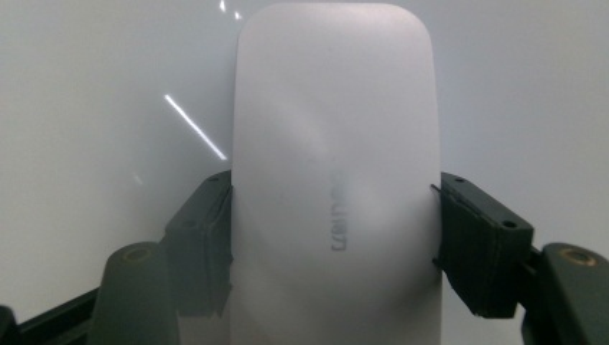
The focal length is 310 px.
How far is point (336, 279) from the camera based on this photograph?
3.36 inches

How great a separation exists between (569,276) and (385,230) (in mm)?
39

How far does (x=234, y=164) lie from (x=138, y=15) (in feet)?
0.331

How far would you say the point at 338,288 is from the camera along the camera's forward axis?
0.085 meters

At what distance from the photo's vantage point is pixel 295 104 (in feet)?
0.292

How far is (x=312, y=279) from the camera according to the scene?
3.36 inches

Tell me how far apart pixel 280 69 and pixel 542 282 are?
80 mm

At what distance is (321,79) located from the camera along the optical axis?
0.090 m

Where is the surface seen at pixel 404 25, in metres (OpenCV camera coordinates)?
(0.030, -0.044, 0.094)

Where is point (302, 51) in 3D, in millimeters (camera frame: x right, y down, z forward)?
(0, -35, 91)

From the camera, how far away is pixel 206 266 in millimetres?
70

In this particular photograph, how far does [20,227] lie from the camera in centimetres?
12.1

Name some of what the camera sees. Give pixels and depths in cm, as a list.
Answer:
- eraser [333,178]: 8.7 cm

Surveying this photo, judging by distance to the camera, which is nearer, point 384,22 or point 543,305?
point 543,305

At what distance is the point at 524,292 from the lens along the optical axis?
6.8 cm

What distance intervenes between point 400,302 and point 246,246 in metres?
0.046

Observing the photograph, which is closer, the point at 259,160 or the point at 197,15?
the point at 259,160

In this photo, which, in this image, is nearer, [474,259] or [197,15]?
[474,259]
